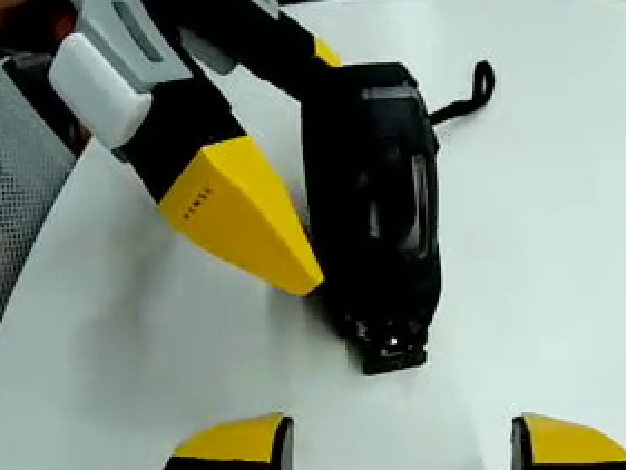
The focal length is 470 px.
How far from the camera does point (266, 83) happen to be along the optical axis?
0.371 metres

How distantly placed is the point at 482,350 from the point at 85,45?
173 mm

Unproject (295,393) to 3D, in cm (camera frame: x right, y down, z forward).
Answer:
(-0.8, 6.1, 17.6)

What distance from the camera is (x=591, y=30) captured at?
1.305 ft

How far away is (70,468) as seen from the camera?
0.519ft

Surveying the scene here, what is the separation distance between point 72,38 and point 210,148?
0.163 ft

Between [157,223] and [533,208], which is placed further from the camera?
[157,223]

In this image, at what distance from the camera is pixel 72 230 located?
0.264 metres

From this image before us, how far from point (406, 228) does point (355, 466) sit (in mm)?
86

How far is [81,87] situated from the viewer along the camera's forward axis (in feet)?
0.366

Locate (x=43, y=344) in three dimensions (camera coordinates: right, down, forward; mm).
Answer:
(-137, 57, 205)

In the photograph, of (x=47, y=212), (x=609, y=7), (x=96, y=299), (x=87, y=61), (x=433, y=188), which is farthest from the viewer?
(x=609, y=7)

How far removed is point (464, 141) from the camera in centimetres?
27.7

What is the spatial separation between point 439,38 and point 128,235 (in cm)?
32.3

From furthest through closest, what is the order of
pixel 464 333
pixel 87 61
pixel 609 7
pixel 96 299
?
pixel 609 7 > pixel 96 299 > pixel 464 333 > pixel 87 61

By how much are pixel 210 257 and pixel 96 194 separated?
110 millimetres

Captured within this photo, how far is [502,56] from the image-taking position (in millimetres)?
359

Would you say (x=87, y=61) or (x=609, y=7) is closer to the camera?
(x=87, y=61)

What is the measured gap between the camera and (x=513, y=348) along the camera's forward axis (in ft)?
0.569

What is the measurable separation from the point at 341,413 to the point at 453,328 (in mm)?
58

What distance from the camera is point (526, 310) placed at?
0.185 meters

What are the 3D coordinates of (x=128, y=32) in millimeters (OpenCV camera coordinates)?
(-56, -55, 120)
